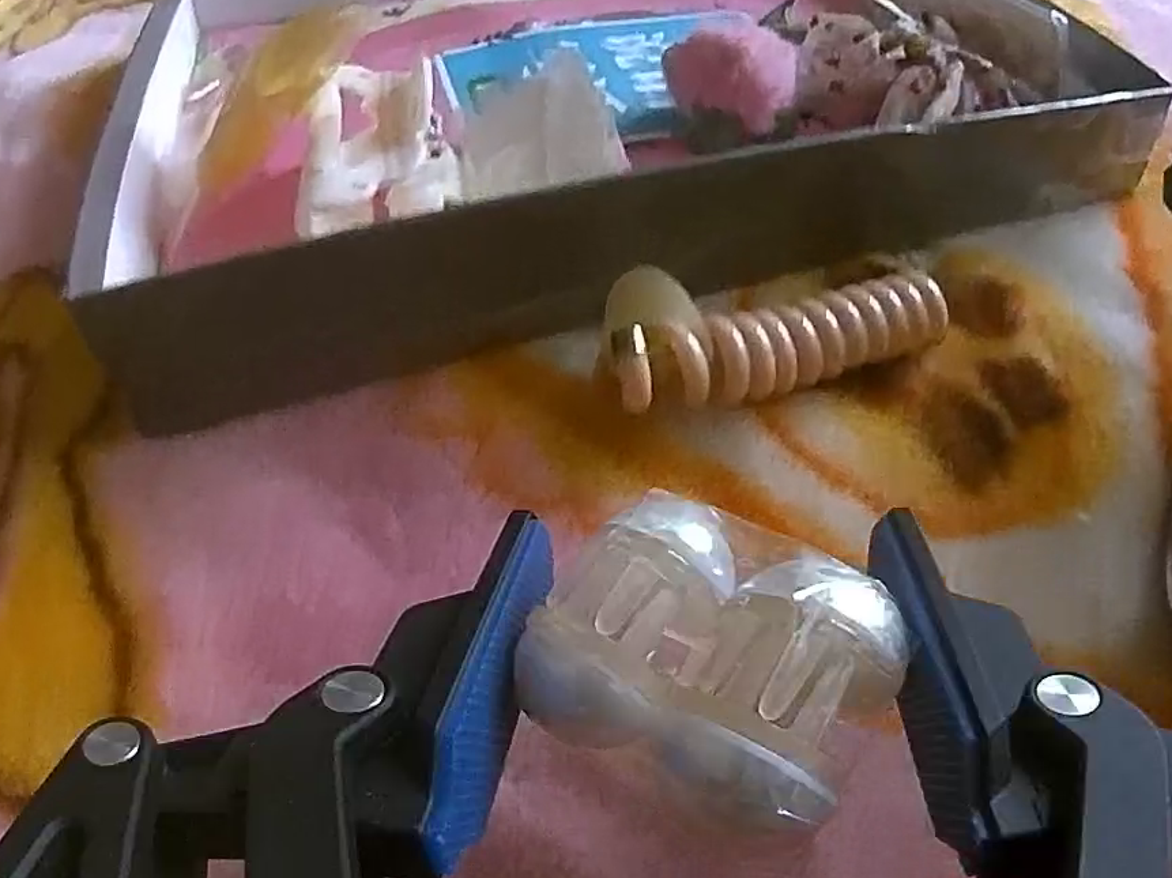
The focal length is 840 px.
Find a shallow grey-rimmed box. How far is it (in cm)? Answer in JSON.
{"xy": [203, 346], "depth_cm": 14.3}
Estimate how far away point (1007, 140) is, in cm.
20.4
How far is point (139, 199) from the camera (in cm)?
18.2
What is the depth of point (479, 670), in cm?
8.3
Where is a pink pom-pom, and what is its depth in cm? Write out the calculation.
Pixel: (741, 70)
Edge pixels: (665, 50), (793, 92)
Size in the image = √((793 − 665)² + (92 − 50)²) = 135 px
Real size ≈ 3.8 cm
Distance from the camera = focal length × real size / size in the image = 840 × 3.8 / 135 = 23.6 cm
